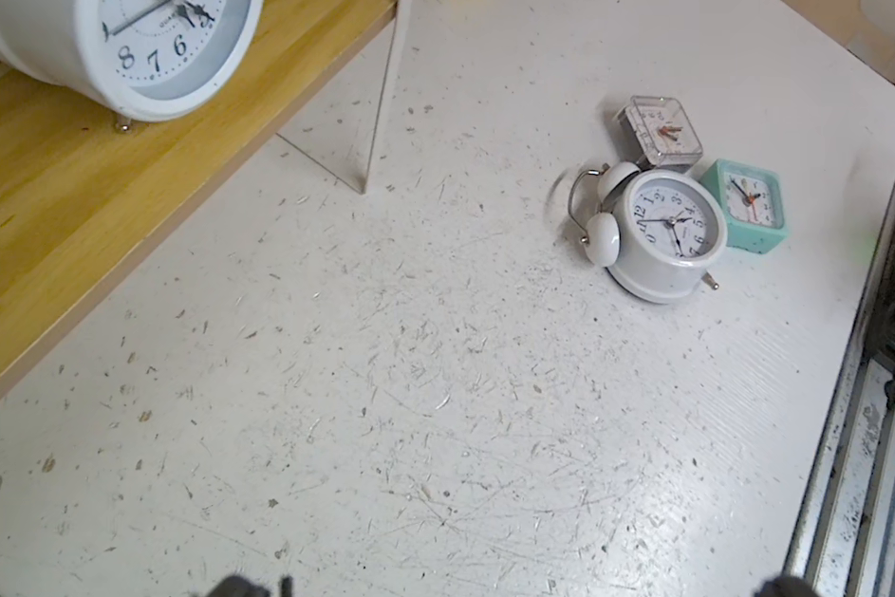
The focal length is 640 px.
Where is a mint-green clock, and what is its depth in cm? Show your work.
Pixel: (748, 189)
Edges: (732, 161), (769, 248)
Apparent size = sqrt((769 - 732)^2 + (248 - 161)^2) = 95 px
True size: about 7.3 cm
Depth = focal length * true size / apparent size = 640 * 7.3 / 95 = 49.2 cm
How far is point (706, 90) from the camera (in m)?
0.59
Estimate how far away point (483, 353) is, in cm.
40.8
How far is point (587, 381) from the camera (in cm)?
42.2
